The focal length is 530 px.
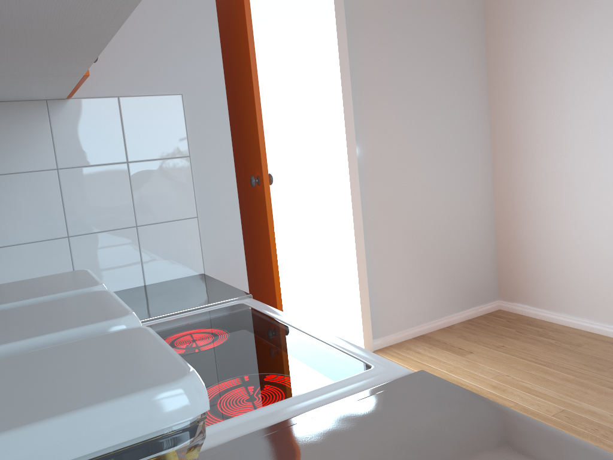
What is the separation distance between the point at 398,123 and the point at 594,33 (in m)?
1.12

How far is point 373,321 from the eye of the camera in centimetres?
316

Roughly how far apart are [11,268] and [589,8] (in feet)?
9.92

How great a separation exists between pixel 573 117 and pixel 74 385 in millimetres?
3343

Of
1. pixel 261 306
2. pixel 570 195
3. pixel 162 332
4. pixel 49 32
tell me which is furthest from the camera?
pixel 570 195

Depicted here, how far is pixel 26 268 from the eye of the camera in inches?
55.7

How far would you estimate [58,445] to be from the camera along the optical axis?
0.57 feet

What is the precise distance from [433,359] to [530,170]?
4.41 feet

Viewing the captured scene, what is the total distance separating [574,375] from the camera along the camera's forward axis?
2581mm

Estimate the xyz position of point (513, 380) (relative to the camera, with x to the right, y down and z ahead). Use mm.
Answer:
(1094, 763, 2598)

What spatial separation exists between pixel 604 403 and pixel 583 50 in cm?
185

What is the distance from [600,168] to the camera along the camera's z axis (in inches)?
115

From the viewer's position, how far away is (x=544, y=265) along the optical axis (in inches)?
131

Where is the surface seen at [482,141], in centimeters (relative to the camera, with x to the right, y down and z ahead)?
(127, -54, 350)

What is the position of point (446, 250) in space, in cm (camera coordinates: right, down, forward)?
(100, 17, 341)

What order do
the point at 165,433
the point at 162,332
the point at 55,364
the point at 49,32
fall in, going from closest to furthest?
the point at 165,433 → the point at 55,364 → the point at 49,32 → the point at 162,332

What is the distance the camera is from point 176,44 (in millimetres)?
1574

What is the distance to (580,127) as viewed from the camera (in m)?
2.98

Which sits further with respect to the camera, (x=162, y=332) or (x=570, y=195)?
(x=570, y=195)

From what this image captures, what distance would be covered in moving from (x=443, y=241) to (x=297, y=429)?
9.50 ft

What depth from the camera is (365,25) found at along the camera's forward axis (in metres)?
2.99

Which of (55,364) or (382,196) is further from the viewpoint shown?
(382,196)

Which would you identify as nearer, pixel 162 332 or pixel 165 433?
pixel 165 433
